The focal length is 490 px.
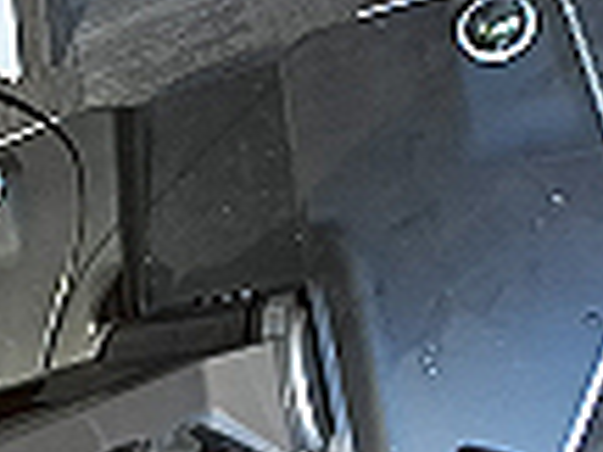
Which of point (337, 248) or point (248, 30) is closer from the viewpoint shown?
point (337, 248)

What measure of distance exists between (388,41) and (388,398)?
0.307 m

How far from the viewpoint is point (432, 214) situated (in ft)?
1.383

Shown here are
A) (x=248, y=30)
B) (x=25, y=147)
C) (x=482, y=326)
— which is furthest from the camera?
(x=248, y=30)

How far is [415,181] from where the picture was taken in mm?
431

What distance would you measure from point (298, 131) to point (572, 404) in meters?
0.305

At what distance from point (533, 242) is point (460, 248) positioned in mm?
50

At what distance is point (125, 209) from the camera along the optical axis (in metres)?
0.491

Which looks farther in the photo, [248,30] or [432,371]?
[248,30]

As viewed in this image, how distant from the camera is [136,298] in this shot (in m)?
0.469

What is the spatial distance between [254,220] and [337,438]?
205mm

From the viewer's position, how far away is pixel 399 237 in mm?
424

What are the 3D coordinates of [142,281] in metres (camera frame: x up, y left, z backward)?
(-0.057, 0.162, -0.478)

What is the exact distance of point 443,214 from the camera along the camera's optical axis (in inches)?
16.53

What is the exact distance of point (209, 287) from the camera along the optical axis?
468mm

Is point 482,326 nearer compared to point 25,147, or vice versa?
point 482,326

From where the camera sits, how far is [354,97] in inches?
18.02

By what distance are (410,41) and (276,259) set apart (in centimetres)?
22.6

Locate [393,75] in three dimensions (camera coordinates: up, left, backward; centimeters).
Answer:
(13.3, -7.9, -45.0)

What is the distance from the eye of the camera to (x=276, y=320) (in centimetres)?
35.8

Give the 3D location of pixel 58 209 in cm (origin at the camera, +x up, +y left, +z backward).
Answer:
(1.9, 26.4, -49.9)

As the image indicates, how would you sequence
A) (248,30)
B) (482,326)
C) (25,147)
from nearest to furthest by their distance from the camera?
1. (482,326)
2. (25,147)
3. (248,30)

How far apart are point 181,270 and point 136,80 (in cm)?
43.3
